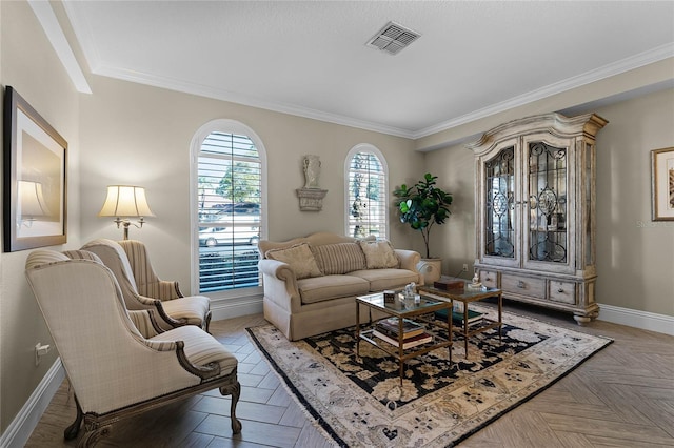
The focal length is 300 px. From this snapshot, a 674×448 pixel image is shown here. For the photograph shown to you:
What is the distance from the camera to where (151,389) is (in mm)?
1492

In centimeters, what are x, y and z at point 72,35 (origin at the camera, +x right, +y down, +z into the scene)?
(-213, -152, 240)

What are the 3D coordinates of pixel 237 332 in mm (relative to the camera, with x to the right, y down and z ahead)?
(-1075, 1178, 3225)

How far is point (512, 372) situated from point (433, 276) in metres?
2.50

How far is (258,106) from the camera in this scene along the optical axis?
13.1 feet

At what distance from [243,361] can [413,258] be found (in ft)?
8.19

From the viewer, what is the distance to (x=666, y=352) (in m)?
2.66

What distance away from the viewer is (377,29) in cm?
257

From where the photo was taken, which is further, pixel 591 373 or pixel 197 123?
pixel 197 123

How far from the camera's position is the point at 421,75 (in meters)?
3.36

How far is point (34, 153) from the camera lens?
1.84 m

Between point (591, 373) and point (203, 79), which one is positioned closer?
point (591, 373)

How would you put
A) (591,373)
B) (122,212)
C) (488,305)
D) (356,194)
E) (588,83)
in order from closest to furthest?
(591,373) → (122,212) → (588,83) → (488,305) → (356,194)

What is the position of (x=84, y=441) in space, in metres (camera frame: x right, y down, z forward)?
(-1.13, 0.98, 1.34)

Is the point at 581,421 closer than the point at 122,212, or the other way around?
the point at 581,421

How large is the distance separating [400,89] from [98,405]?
3940mm

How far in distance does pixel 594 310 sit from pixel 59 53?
5.65 meters

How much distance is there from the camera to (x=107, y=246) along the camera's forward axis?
7.06 ft

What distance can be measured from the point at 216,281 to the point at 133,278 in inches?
53.1

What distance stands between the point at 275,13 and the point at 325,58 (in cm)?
75

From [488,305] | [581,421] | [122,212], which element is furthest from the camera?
[488,305]

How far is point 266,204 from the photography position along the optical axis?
402 cm

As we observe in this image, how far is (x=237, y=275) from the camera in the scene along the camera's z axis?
3811mm
